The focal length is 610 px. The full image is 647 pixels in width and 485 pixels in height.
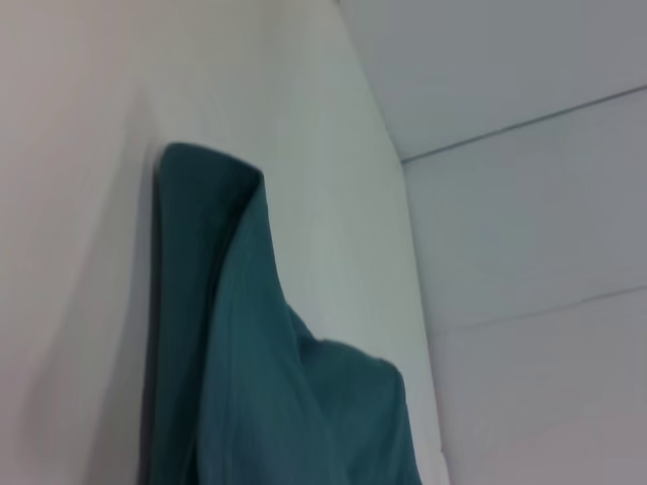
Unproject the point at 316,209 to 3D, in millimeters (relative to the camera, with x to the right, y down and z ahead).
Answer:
(0, -35, 580)

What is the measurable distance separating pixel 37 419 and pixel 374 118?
0.897 metres

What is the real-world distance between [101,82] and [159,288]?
101 millimetres

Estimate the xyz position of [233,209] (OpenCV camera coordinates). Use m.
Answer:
(-0.044, -0.020, 0.326)

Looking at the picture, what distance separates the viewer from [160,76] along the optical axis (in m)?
0.349

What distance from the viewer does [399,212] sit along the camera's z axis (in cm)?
105.3

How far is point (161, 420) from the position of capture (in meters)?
0.259

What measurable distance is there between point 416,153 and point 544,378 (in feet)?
1.641

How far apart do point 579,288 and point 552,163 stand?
0.250 m

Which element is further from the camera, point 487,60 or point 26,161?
point 487,60

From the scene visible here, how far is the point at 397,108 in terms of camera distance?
1.117 metres

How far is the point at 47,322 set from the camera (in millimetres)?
220

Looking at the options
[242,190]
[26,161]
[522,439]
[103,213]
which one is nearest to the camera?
[26,161]

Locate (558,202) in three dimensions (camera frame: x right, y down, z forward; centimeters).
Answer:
(41.0, -7.5, 105.3)

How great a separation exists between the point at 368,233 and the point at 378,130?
1.111 ft

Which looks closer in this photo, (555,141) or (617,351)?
(617,351)

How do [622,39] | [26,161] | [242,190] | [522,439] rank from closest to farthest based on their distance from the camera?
1. [26,161]
2. [242,190]
3. [522,439]
4. [622,39]

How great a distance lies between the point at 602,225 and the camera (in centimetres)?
100.2

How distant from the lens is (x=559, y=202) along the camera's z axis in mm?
1053

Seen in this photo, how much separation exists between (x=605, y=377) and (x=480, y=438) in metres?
0.195

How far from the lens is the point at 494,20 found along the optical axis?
982 mm

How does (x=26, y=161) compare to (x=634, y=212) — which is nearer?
(x=26, y=161)

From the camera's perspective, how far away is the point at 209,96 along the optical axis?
407 millimetres
